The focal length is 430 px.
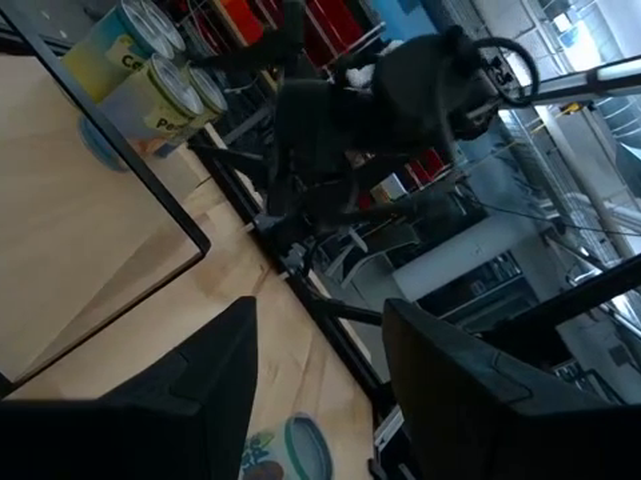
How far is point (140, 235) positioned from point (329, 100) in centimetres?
21.0

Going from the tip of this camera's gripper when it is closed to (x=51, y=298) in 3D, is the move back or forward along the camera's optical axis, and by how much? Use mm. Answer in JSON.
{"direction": "forward", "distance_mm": 158}

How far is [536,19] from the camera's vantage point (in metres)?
3.265

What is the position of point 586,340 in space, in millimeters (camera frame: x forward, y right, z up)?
(4383, 2585, -984)

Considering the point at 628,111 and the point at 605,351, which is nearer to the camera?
the point at 628,111

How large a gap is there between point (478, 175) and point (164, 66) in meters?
4.232

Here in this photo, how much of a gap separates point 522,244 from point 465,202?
2.294 ft

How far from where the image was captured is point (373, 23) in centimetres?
358.7

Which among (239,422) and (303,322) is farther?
(303,322)

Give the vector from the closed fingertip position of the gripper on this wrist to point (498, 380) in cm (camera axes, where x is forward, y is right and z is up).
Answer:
(-4.3, 2.5, -0.1)

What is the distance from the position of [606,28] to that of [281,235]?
3.044 meters

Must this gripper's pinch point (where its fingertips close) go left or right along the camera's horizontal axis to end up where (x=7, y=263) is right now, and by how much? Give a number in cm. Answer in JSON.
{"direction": "left", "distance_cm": 19.6}

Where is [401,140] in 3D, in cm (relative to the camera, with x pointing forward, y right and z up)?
(33.9, 6.1, 7.7)

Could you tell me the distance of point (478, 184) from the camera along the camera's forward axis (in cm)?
430.1

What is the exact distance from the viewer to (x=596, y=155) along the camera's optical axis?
3709mm

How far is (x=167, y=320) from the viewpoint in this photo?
0.432 meters

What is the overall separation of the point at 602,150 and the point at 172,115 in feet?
13.559

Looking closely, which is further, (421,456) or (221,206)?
(221,206)

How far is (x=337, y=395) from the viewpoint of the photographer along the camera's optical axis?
28.72 inches

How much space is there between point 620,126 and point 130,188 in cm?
340.1

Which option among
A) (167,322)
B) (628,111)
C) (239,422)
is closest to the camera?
(239,422)

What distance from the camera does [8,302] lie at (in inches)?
9.39

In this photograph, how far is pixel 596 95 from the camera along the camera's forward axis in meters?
2.448

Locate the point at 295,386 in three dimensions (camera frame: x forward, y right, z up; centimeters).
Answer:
(61.2, -3.6, -20.8)

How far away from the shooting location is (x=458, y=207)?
4.349m

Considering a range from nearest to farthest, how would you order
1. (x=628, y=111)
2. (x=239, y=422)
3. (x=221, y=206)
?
(x=239, y=422), (x=221, y=206), (x=628, y=111)

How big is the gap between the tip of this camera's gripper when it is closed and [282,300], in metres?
0.638
